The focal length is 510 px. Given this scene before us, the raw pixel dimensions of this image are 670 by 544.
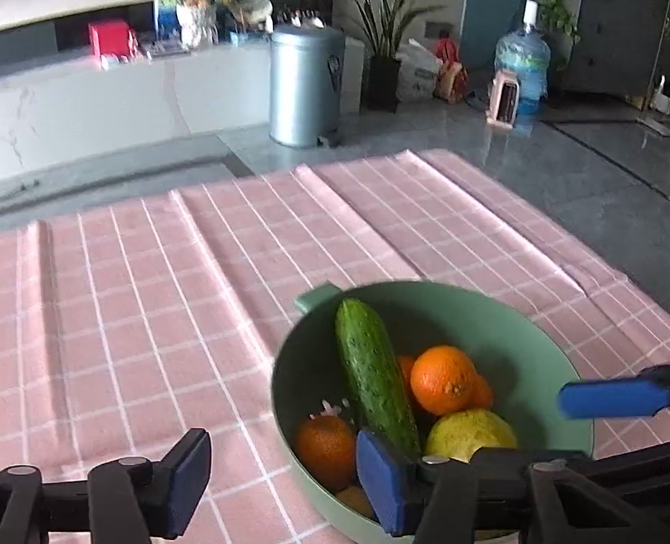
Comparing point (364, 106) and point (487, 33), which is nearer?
point (364, 106)

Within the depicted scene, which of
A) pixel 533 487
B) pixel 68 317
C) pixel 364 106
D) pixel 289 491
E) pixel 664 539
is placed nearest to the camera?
pixel 664 539

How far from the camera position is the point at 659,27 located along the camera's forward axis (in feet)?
8.78

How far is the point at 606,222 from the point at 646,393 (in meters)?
1.63

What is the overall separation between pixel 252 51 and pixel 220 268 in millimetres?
1438

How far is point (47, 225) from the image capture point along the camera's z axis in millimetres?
516

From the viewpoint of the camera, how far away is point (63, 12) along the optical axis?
1.44 meters

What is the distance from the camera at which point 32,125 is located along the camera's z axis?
4.561 feet

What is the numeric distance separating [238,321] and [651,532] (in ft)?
1.26

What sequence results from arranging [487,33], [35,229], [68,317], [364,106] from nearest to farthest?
[68,317], [35,229], [364,106], [487,33]

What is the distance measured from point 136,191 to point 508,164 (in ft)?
4.30

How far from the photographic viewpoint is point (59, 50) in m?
1.55

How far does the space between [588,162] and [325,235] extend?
1879 millimetres

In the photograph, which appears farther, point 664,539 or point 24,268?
point 24,268

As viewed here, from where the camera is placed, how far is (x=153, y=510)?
3.51 inches

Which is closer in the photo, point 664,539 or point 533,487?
point 664,539

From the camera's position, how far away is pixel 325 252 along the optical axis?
1.693 ft

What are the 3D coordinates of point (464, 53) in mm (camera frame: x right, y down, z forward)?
(693, -1146, 2447)

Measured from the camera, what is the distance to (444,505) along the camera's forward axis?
8.2 centimetres

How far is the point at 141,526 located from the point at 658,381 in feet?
0.65

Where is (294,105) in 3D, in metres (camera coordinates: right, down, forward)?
(-0.126, -0.557, 1.638)

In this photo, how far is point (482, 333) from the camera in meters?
0.36

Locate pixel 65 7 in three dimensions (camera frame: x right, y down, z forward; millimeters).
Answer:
(-906, -959, 1432)
